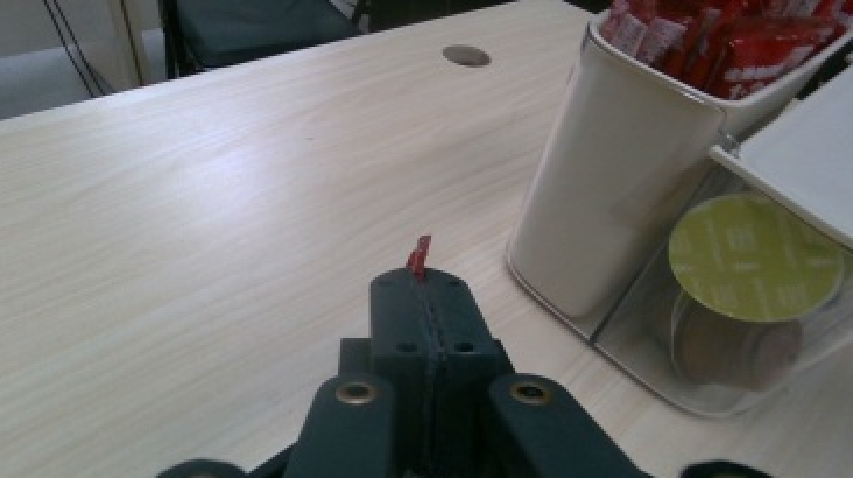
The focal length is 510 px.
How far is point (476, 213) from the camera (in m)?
0.34
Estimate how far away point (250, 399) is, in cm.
23.0
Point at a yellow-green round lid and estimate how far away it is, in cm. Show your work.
Pixel: (758, 264)
Opposite edges: (721, 310), (787, 212)
Size in the image = √((787 − 721)² + (310 − 212)²) = 118 px
Physical size ≈ 4.6 cm
Distance from the camera = focal length × physical size / size in the image = 510 × 4.6 / 118 = 19.9 cm
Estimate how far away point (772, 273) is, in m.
0.18
